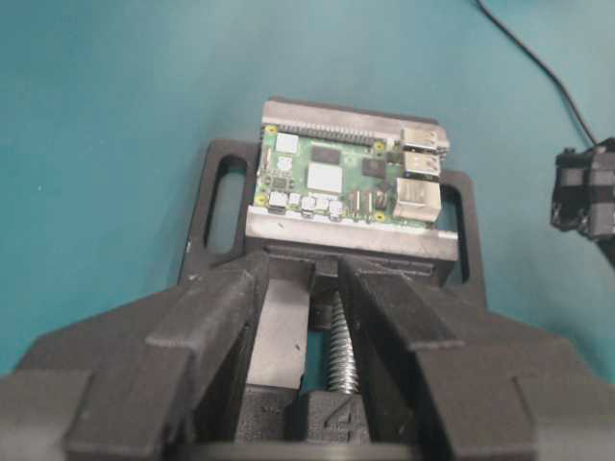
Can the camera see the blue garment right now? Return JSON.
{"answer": false}
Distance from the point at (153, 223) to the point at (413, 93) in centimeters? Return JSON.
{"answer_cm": 21.3}
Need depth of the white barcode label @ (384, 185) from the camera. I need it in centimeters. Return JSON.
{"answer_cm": null}
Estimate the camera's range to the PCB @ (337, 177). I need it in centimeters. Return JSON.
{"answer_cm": 31.3}
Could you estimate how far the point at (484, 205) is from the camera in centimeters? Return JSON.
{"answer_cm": 39.2}
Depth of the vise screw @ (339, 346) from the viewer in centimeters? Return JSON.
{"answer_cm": 27.1}
